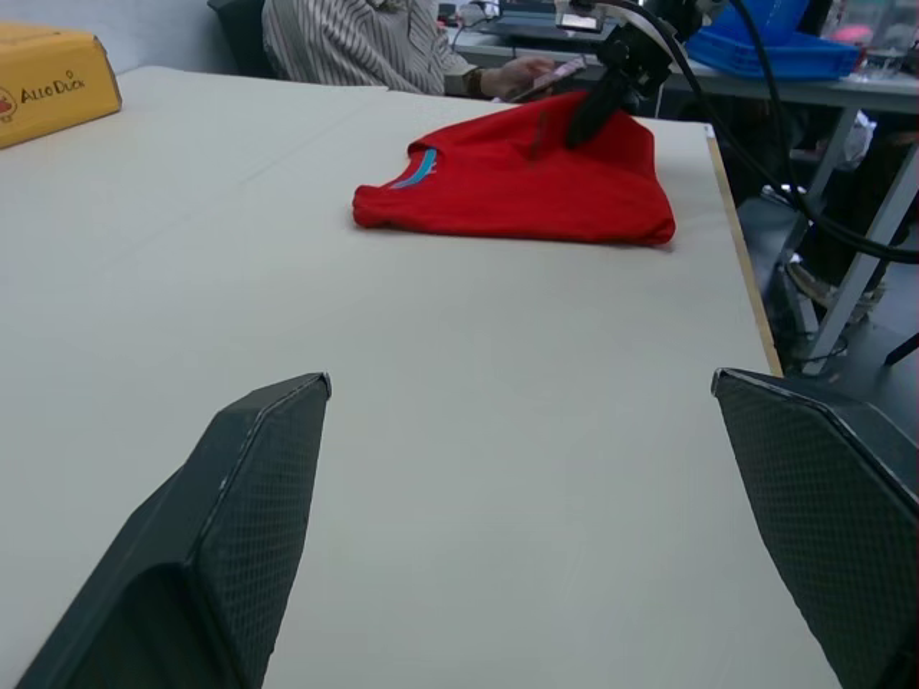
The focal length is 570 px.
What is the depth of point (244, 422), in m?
0.073
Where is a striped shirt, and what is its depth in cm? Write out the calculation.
Position in the image: (391, 43)
Endpoints: (266, 47), (448, 47)
Span in the image = 448 − 266 = 182 px
Physical span ≈ 31.1 cm
Depth = focal length × physical span / span in the image = 570 × 31.1 / 182 = 97.4 cm
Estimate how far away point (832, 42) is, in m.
0.920
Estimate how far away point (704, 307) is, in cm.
33.4
